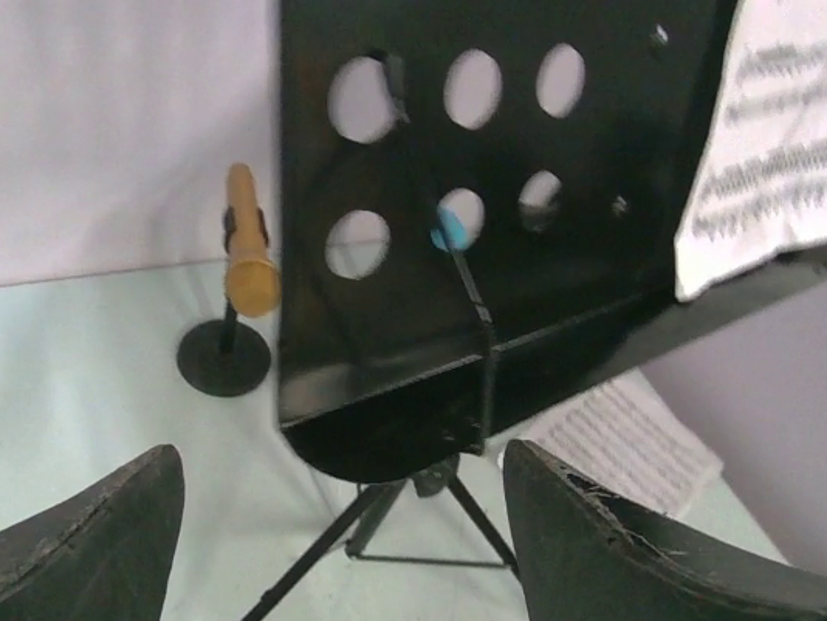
For the sheet-music page located at (784, 192), what's the left/right correction for the gripper?
Answer:
Right: 0.240 m.
How far does the hand have to reach forward to get level with the tan microphone?
Answer:
0.348 m.
Identify whether the tan microphone is left or right of the gripper in the image.
Answer:
Left.
What is the distance between the camera and the sheet-music page located at (784, 192)?
Answer:
0.359 m.
